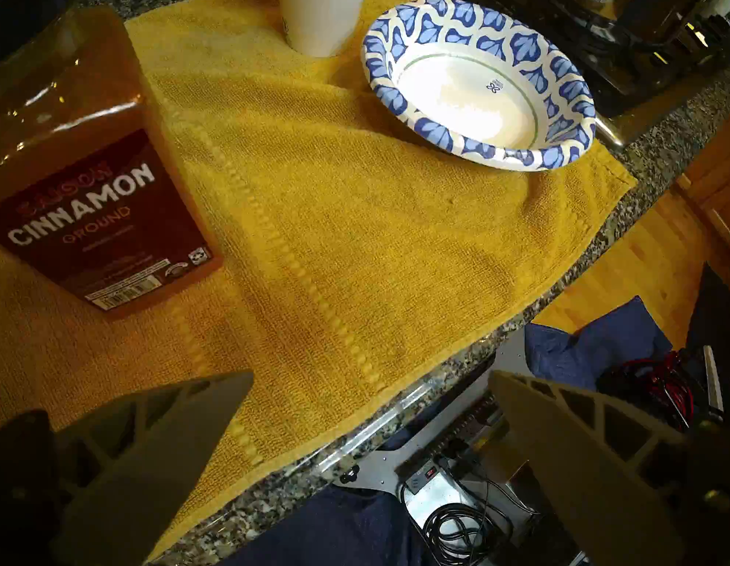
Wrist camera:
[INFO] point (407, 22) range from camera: 0.262 m
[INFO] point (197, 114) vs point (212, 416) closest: point (212, 416)
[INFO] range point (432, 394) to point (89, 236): 0.185 m
